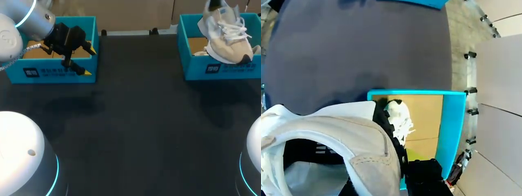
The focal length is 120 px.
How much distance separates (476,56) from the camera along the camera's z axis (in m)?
1.18

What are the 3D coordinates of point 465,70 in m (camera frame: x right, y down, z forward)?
(0.995, -0.393, 1.288)

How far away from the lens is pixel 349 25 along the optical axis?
1.209 feet

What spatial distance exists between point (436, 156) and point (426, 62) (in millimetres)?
437

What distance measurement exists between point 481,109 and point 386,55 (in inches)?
58.93

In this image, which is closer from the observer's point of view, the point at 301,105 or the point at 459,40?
the point at 301,105

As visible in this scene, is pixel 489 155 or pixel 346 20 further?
pixel 489 155

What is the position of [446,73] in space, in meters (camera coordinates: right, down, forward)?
(0.232, -0.107, 0.444)

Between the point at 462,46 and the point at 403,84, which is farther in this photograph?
the point at 462,46

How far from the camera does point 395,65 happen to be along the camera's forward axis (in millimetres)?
415

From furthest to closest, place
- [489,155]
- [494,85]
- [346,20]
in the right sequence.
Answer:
[489,155], [494,85], [346,20]

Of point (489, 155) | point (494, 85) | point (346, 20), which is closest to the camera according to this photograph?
point (346, 20)

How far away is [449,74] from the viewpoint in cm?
44.7

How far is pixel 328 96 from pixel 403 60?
317 millimetres

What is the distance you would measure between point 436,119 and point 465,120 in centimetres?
129.3

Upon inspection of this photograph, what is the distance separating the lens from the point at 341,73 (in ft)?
1.29

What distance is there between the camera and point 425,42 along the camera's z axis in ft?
1.36

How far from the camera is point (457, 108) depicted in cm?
35.5

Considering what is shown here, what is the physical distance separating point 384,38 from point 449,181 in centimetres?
234.3

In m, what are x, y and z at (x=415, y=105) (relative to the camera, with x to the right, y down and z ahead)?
(0.092, 0.030, 0.438)

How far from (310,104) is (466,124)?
181.1 centimetres

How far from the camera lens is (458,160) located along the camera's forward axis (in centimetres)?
148.0

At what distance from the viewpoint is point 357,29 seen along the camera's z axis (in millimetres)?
376
